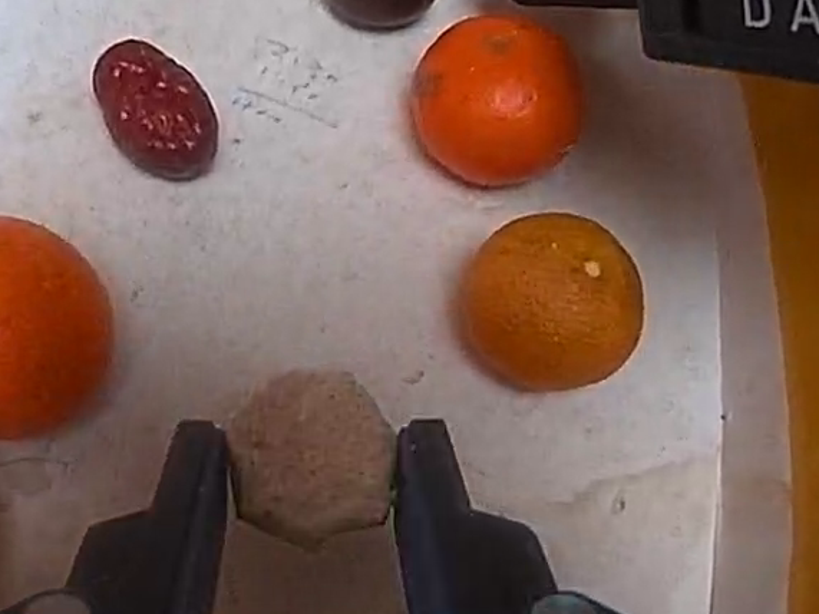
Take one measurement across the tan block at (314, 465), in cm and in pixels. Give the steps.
Actual size ~ 2.5 cm
Edges: (304, 371), (324, 543)
Apparent size = sqrt((324 - 304)**2 + (543 - 371)**2) = 173 px
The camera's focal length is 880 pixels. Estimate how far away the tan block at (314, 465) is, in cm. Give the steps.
Depth = focal length * actual size / apparent size = 880 * 2.5 / 173 = 12.7 cm
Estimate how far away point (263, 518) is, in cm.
11.7
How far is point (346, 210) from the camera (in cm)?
17.2
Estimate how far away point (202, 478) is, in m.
0.104
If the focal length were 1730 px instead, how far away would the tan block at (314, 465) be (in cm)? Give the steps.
Depth = focal length * actual size / apparent size = 1730 * 2.5 / 173 = 25.0 cm
